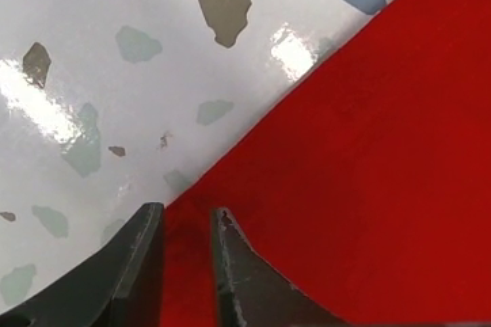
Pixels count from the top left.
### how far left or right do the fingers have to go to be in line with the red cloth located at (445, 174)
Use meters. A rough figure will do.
right 0.08 meters

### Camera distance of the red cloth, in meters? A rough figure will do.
about 0.16 meters

